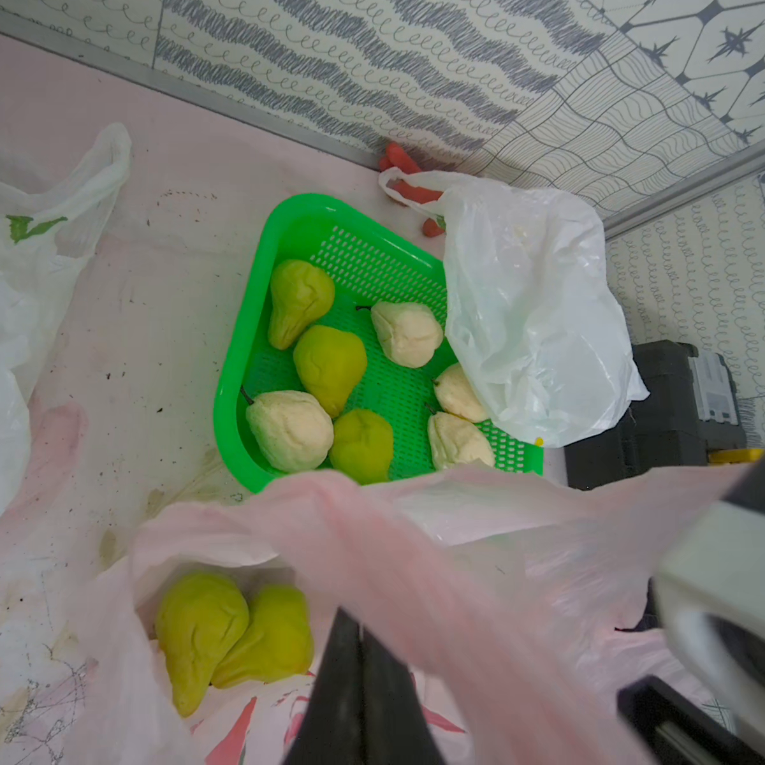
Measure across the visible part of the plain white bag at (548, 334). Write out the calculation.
Real span ≈ 30.7 cm
Edge pixels: (479, 177), (592, 434)
Span in the image = √((592 − 479)² + (434 − 177)²) = 281 px
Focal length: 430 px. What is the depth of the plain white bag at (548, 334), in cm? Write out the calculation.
Distance = focal length × real span / span in the image = 430 × 30.7 / 281 = 47.0 cm
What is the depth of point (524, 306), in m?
0.49
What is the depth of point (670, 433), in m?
0.56
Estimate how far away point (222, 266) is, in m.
0.44
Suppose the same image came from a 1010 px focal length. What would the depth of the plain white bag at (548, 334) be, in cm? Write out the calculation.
Distance = focal length × real span / span in the image = 1010 × 30.7 / 281 = 110.3 cm
